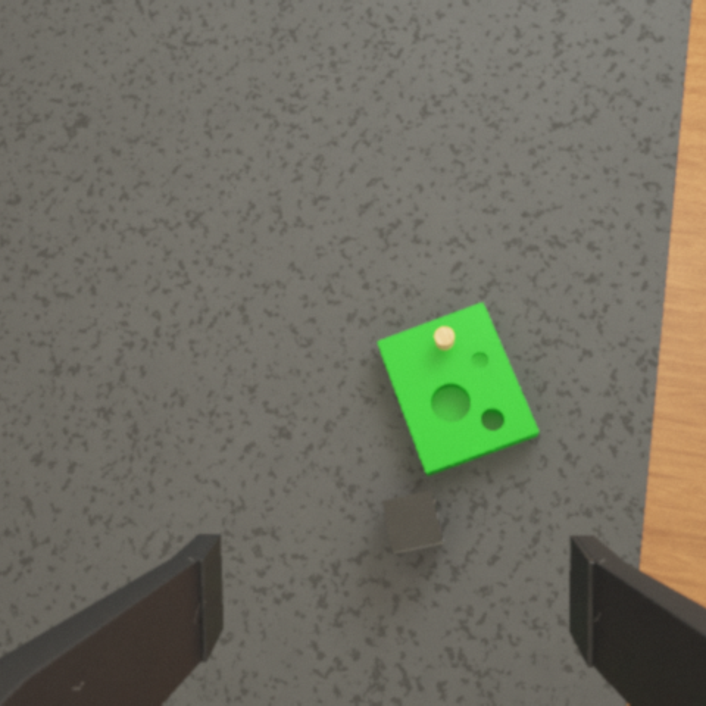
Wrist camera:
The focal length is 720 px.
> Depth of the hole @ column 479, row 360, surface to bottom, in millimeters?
4
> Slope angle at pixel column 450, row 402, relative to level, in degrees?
0
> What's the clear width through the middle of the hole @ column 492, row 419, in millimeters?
16
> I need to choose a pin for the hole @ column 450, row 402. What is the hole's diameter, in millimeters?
28
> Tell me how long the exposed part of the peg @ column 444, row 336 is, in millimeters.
12
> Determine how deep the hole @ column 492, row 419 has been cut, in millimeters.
15
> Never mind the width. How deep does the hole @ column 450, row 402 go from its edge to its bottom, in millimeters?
12
